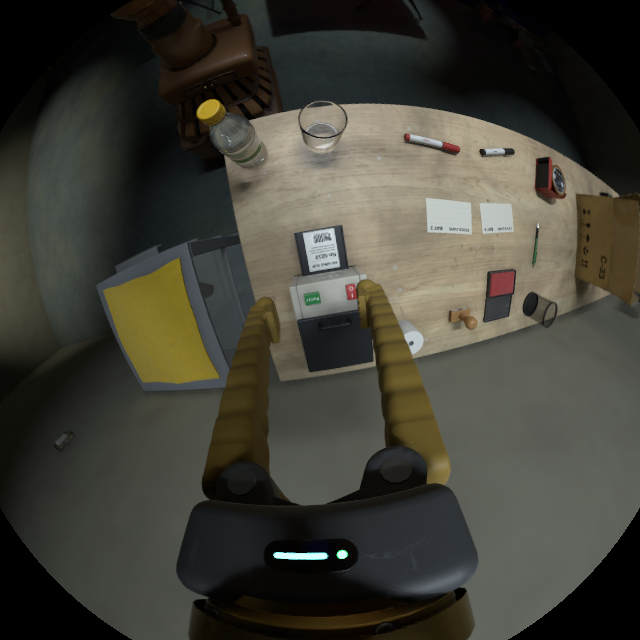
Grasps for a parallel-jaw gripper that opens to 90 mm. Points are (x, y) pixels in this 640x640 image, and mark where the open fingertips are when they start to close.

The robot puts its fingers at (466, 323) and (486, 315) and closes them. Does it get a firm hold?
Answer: No

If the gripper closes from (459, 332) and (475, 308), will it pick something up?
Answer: Yes

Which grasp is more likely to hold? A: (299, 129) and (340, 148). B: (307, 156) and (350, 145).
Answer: A

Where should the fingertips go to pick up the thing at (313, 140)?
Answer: [[296, 141], [343, 146]]

